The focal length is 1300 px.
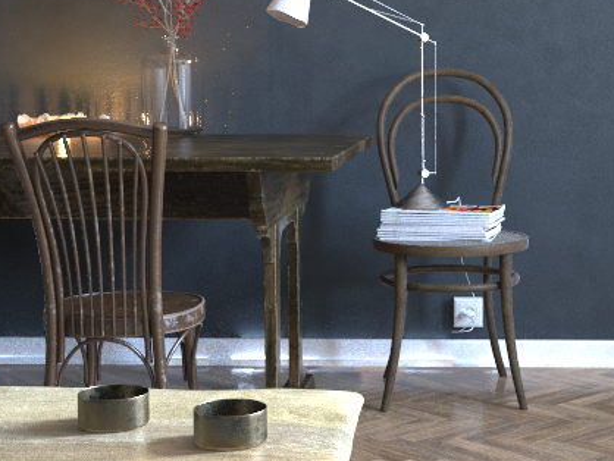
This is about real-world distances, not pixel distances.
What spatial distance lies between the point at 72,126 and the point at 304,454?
4.82 ft

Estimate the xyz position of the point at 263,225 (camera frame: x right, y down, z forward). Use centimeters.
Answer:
(-10, -1, 303)

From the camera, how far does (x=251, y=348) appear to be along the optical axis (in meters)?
4.12

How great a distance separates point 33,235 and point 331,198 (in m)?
0.95

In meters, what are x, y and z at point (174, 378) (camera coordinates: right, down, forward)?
(-0.39, 0.44, 3.96)

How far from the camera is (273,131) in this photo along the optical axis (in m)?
4.05

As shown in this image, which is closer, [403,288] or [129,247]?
[403,288]

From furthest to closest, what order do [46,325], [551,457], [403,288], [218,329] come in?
[218,329]
[403,288]
[551,457]
[46,325]

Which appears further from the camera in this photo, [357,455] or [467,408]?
[467,408]

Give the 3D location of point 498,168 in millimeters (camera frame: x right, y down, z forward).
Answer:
(562, -183, 3788)

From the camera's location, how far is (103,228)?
4.16 m

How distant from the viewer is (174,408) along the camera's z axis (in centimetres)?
141

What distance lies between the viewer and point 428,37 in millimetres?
3630

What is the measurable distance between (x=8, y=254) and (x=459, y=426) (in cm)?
164

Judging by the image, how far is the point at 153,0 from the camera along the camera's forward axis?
4.06 meters

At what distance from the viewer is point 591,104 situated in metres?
3.91

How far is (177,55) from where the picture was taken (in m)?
3.76

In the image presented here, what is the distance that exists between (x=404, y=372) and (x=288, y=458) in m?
2.77

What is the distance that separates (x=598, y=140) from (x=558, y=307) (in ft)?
1.75

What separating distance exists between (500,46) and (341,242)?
78cm

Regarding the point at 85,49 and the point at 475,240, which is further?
the point at 85,49

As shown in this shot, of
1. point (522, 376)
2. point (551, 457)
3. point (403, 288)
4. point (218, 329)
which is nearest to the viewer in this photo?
point (551, 457)

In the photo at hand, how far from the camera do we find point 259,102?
4.05m
